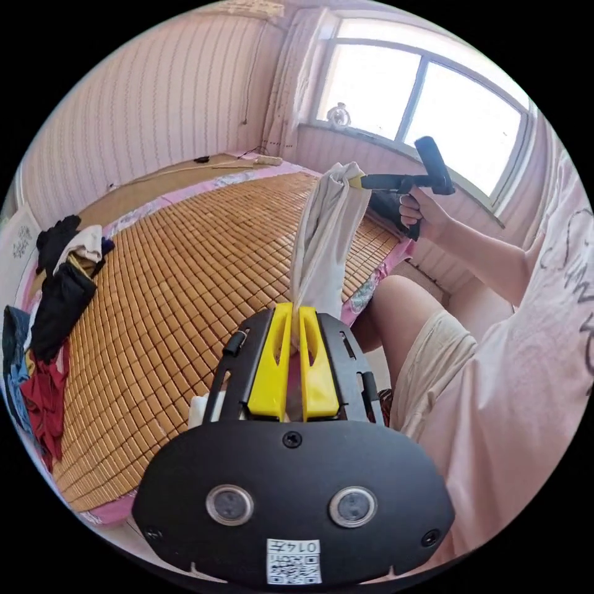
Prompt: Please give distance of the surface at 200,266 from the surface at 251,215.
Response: 31.2 cm

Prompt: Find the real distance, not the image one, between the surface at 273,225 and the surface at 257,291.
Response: 30.8 cm

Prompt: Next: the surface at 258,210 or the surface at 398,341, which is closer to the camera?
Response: The surface at 398,341

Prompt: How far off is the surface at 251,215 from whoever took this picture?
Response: 61.8 cm

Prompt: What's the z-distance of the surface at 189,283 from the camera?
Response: 40.6 cm

